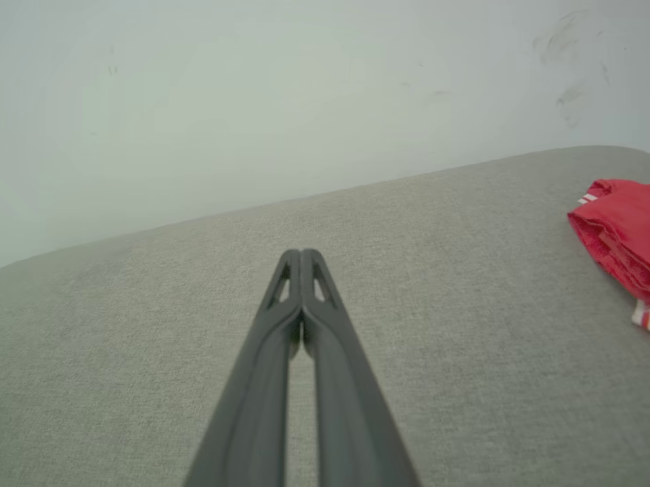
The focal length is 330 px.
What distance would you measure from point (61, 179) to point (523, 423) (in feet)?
2.898

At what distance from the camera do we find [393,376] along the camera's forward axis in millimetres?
210

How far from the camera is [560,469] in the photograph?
16.0cm

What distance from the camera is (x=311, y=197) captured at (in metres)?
0.486

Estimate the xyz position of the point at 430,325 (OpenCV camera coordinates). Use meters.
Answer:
(0.072, 0.057, 0.235)

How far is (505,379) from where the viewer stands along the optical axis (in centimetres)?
19.7

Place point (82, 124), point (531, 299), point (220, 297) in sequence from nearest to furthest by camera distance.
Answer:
1. point (531, 299)
2. point (220, 297)
3. point (82, 124)

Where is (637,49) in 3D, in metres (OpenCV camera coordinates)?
(0.488, -0.302, 0.518)

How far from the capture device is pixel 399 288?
0.269 metres

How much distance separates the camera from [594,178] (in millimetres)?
359

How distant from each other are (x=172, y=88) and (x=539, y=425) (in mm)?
671

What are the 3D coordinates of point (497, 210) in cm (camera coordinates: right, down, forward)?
(17.0, -3.3, 33.8)

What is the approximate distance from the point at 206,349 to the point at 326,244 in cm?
15.5

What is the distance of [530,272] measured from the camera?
0.259 metres

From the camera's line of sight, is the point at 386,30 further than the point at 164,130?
No

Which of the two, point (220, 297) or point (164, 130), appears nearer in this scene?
point (220, 297)

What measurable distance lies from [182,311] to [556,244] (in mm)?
328

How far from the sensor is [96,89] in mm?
575

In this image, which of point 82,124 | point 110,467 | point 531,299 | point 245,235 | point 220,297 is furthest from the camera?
point 82,124

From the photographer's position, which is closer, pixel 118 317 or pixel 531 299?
pixel 531 299

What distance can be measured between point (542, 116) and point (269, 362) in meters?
0.682

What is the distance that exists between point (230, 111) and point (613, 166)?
0.561 m

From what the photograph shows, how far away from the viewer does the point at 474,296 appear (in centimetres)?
24.9
